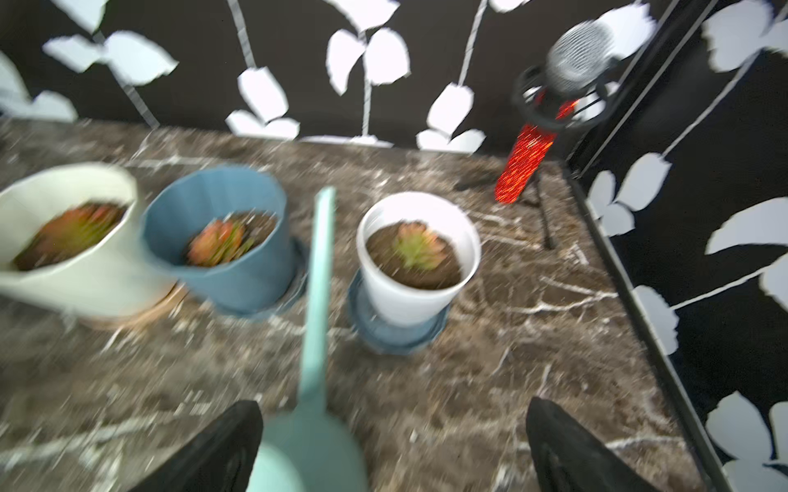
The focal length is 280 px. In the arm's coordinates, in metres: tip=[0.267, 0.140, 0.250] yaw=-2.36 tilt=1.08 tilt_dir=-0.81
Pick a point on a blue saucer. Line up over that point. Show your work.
Blue saucer: at (396, 337)
Going straight down, the gripper lands at: (382, 446)
Error right in the picture ≈ 0.016 m
Error up in the picture ≈ 0.110 m
Picture right, in the arm's axes = (cos(yaw), sin(yaw)) = (cos(-2.36), sin(-2.36)) = (-0.710, -0.704)
Picture up, in the arm's axes = (-sin(yaw), cos(yaw)) = (0.704, -0.710)
Move = error right · picture right + error up · picture up = 0.016 · (-0.710, -0.704) + 0.110 · (0.704, -0.710) = (0.066, -0.089) m
Goal = tip + move = (0.267, 0.140) + (0.066, -0.089) = (0.333, 0.051) m
Length of the move = √(0.066² + (-0.089)²) = 0.111 m
Lined up before the move (within 0.02 m)? 0.111 ≥ 0.02, so no
